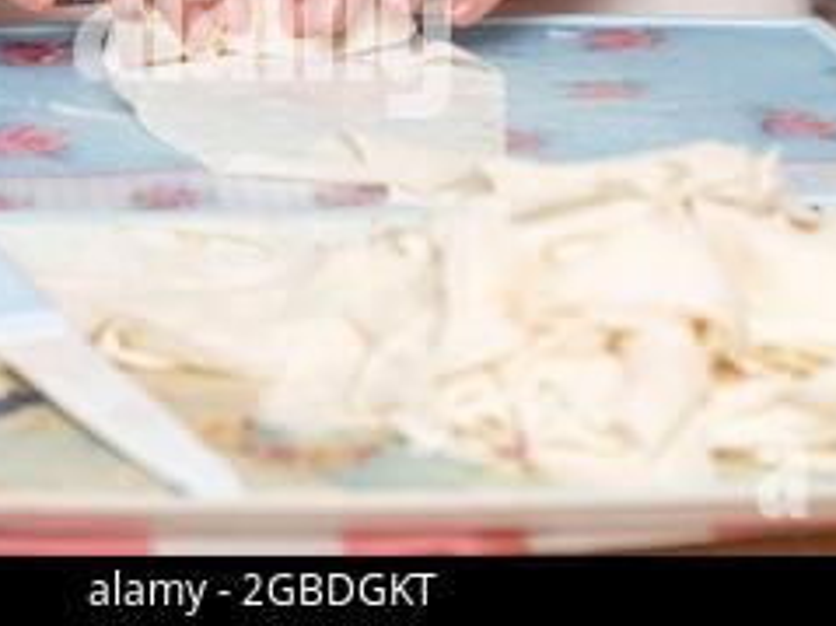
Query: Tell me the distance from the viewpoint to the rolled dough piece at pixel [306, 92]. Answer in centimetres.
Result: The rolled dough piece at pixel [306, 92] sits about 140 centimetres away.
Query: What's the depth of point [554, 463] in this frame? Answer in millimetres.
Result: Close to 1159 millimetres.
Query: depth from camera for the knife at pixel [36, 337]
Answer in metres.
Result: Roughly 1.21 metres from the viewpoint.
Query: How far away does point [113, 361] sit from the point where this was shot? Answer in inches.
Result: Approximately 47 inches.
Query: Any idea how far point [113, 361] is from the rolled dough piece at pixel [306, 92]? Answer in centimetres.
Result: It's about 22 centimetres.
